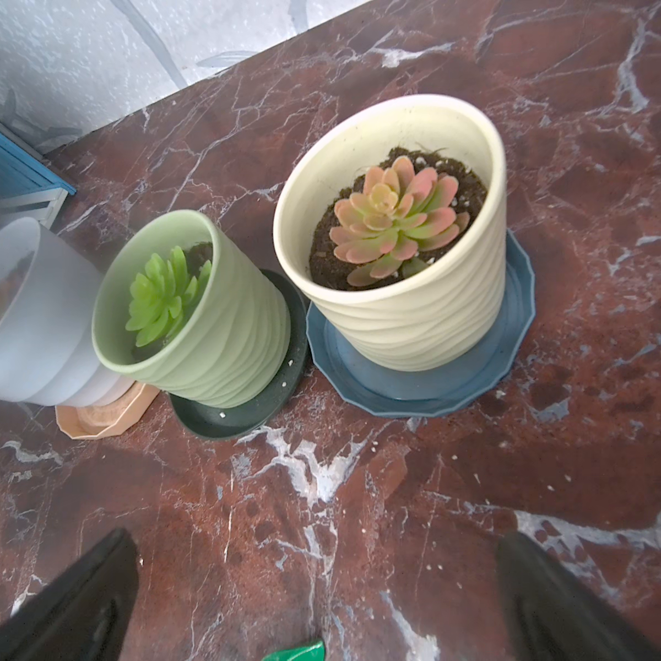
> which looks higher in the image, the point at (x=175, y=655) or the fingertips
the fingertips
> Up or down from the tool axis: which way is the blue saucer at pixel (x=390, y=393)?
down
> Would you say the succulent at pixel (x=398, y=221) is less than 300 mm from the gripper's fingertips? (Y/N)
Y
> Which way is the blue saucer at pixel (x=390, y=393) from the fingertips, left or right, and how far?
4.5 cm right
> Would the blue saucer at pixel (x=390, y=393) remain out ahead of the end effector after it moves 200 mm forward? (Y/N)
N
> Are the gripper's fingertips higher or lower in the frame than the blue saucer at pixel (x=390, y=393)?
lower
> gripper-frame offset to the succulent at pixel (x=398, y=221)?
3.8 cm right / 5.4 cm up / 11.3 cm forward
